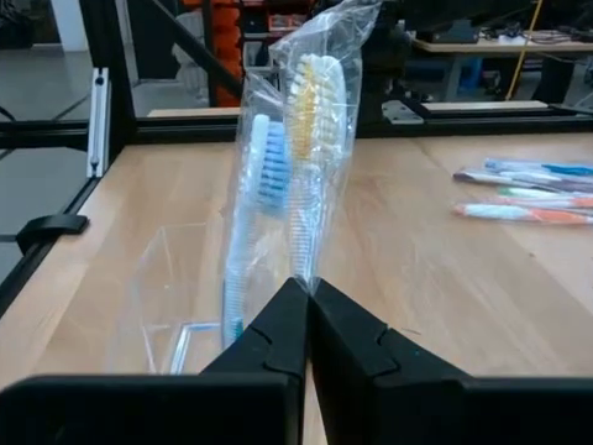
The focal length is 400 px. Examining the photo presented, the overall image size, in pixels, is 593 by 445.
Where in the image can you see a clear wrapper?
(314, 136)

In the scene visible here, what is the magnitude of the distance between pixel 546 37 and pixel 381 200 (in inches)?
92.31

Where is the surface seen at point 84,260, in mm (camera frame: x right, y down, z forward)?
(-182, 32, 327)

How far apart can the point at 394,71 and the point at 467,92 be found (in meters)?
2.135

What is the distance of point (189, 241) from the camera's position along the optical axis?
14.01 inches

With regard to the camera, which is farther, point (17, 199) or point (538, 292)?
point (17, 199)

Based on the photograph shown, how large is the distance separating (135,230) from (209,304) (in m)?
0.133

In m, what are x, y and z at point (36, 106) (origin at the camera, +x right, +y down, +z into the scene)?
(-2.104, -0.936, 3.039)

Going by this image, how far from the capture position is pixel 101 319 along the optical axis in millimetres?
270

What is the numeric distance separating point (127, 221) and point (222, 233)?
0.326 ft

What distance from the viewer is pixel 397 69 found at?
0.567m

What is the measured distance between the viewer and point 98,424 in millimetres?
34

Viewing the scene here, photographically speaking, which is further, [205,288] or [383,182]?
[383,182]

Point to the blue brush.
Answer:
(262, 161)

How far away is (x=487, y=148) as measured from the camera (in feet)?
1.855

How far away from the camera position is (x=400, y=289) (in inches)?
12.14

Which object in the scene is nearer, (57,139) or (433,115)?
(57,139)

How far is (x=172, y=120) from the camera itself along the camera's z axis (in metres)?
0.601

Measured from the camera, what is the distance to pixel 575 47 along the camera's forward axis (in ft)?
6.867
